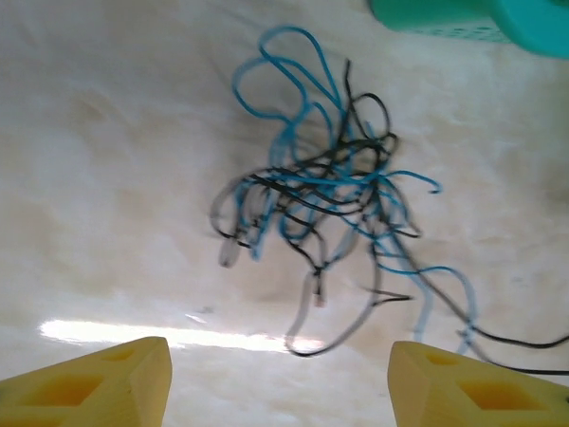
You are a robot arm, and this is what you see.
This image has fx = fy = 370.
Find the depth of the point at (437, 352). Answer in a sentence.
The range from the camera to the point at (437, 352) is 83 millimeters.
Find the depth of the point at (404, 45). Answer in a sentence.
The range from the camera to the point at (404, 45) is 210 millimeters.
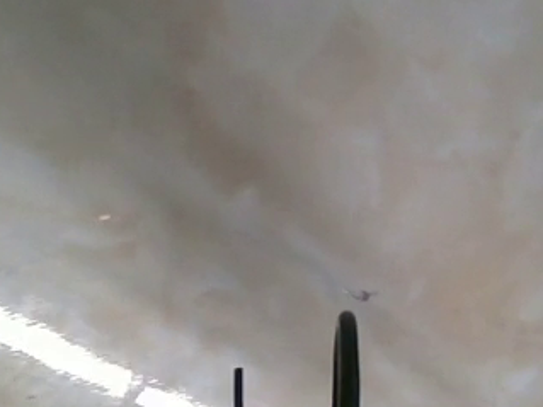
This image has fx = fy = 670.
Find the depth of the point at (218, 82). Answer in a sentence.
The range from the camera to the point at (218, 82) is 157 millimeters.
Find the depth of the point at (137, 41). Answer in a sentence.
The range from the camera to the point at (137, 41) is 150 millimeters.
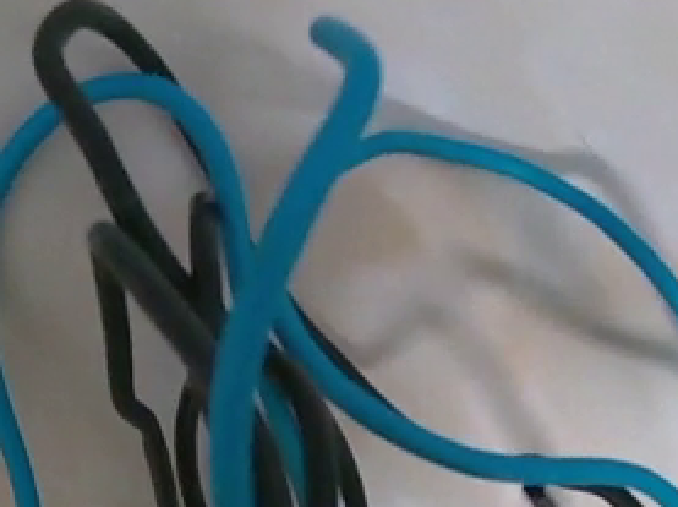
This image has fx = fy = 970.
Find the depth of the point at (69, 20). Answer in a sentence.
The range from the camera to the point at (69, 20) is 71 millimeters.
Find the depth of the point at (341, 380). Answer in a sentence.
The range from the camera to the point at (341, 380) is 86 millimeters.
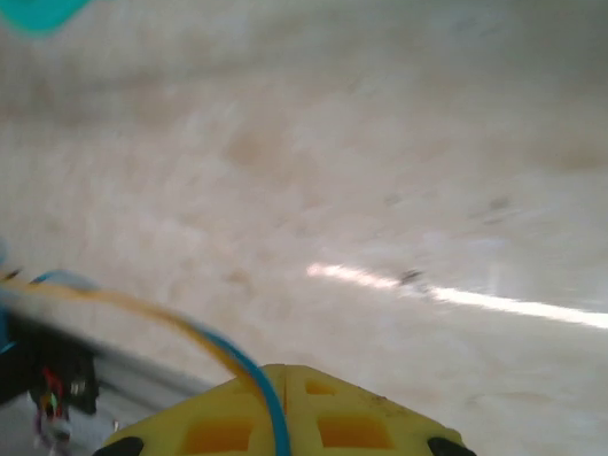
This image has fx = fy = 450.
Find the depth of the point at (83, 162). Answer in a sentence.
The range from the camera to the point at (83, 162) is 329 millimeters.
Find the depth of the point at (267, 284). Answer in a sentence.
The range from the camera to the point at (267, 284) is 267 millimeters.
